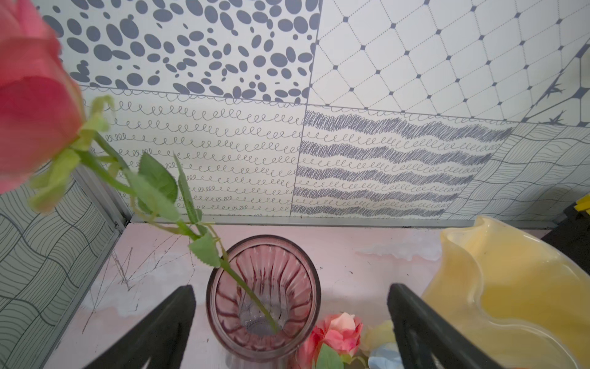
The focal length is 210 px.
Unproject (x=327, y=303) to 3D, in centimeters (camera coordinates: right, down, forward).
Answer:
(6.7, 21.2, 37.9)

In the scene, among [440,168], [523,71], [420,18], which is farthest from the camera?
[440,168]

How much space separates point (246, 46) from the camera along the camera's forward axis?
290 mm

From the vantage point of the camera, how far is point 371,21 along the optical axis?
280 millimetres

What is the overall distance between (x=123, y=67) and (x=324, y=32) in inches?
11.36

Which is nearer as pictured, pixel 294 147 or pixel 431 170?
pixel 294 147

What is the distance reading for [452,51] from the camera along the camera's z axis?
1.016ft

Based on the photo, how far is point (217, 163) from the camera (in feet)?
1.355

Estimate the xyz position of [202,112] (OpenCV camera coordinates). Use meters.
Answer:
(-0.148, -0.105, 0.345)

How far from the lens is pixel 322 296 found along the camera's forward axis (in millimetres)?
385

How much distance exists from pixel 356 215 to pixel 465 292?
345 millimetres

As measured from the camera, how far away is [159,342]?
73mm

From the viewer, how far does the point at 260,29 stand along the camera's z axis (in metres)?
0.279

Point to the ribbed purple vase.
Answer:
[263,291]

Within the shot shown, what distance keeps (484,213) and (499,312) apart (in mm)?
433

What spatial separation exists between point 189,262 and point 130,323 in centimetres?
11.3

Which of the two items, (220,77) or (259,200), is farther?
(259,200)

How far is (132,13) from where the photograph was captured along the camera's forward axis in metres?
0.260
